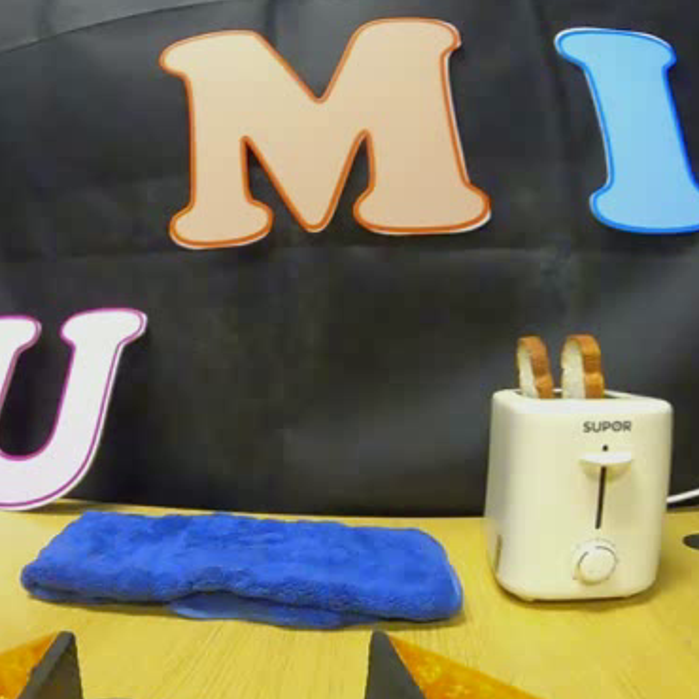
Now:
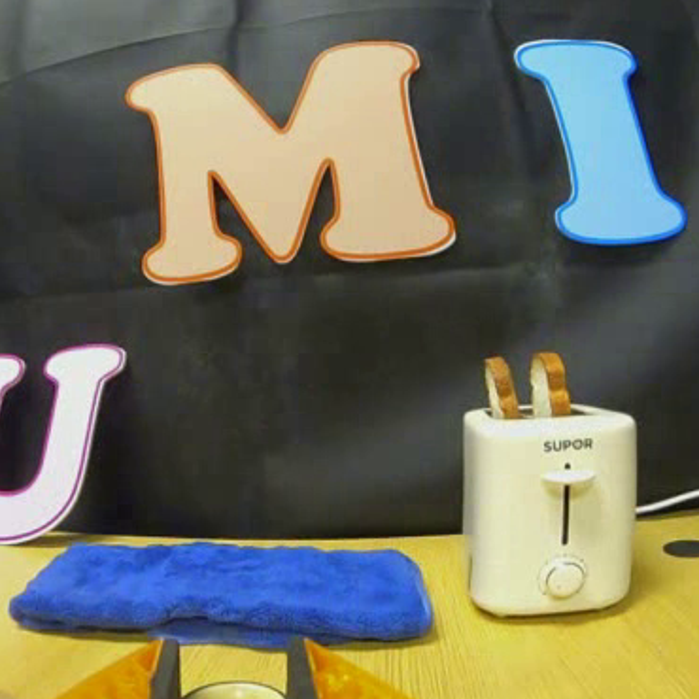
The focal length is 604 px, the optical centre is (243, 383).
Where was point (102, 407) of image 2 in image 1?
[120, 372]
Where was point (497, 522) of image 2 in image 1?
[530, 502]
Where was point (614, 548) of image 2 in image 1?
[646, 535]
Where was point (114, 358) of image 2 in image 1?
[134, 322]
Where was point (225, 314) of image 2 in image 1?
[251, 282]
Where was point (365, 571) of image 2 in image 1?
[393, 548]
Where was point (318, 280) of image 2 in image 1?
[349, 251]
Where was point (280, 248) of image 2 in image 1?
[312, 217]
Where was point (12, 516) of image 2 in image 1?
[21, 482]
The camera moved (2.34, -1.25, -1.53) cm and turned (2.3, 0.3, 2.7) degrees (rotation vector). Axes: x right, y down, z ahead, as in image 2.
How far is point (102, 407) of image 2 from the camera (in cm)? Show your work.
Match in image 1: (120, 372)
Lens distortion: small
Without the rotation = (120, 372) rotated by (-2.3, -0.3, -2.7) degrees = (117, 402)
Shift in x = 117 − 102 = 15 px
Pixels from centre = 117 − 243 = -126 px
Depth = (focal length × move right − pixels from centre × move ahead) / shift = (604 × 2.34 − (-126) × (-1.53)) / 15 = (1413.36 − 192.78) / 15 = 1220.58 / 15 = 81.4 cm
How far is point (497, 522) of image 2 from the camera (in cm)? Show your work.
Match in image 1: (530, 502)
Lens distortion: too large to triangulate
Depth by eye ≈ 41.9 cm
